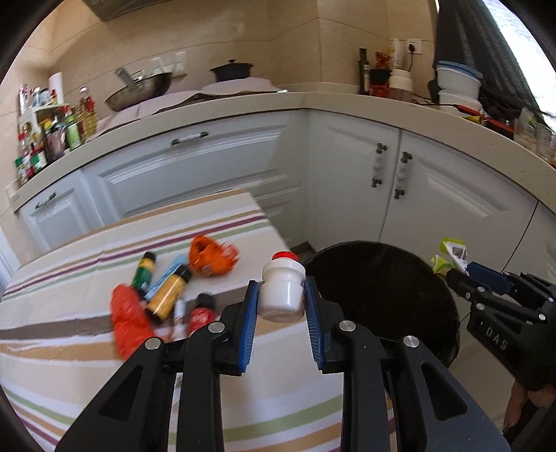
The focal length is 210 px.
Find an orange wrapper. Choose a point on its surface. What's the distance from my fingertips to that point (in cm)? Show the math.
Where the fingertips would meet: pixel (280, 289), depth ≈ 13.1 cm
Orange wrapper: pixel (210, 259), depth ≈ 21.8 cm
Forward = object depth - fingertip depth = 21.8 - 13.1 = 8.7 cm
Right of the fingertips ≈ -7.4 cm
Down from the fingertips ≈ -0.7 cm
Total distance = √(forward² + right² + down²) = √(8.7² + (-7.4)² + (-0.7)²) = 11.4 cm
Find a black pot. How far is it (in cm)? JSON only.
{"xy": [231, 70], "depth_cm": 68.7}
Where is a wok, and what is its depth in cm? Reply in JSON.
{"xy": [139, 92], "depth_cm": 52.9}
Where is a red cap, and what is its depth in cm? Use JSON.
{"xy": [285, 255], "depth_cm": 12.7}
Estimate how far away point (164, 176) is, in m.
0.599
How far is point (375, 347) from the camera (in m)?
0.062
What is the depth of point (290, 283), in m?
0.108
